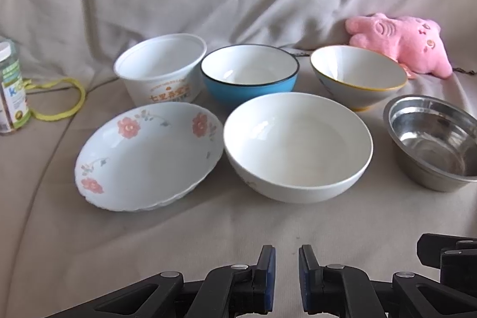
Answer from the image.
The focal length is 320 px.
Versus the blue bowl located at (237, 74), is the floral plate located at (145, 158) further right or further left in the image?
Left

Which direction, right or left, would a robot push the plain white bowl located at (296, 147) to get it to the floral plate located at (145, 158)?
Left

Please say whether the plain white bowl located at (296, 147) is too wide for gripper fingers that open to 4.7 inches.
Yes

To land on the blue bowl located at (237, 74), should the plain white bowl located at (296, 147) move up or down on screen?
Up

Does the blue bowl located at (237, 74) need to move down or up in the image so that it reaches the floral plate located at (145, 158)?
Down

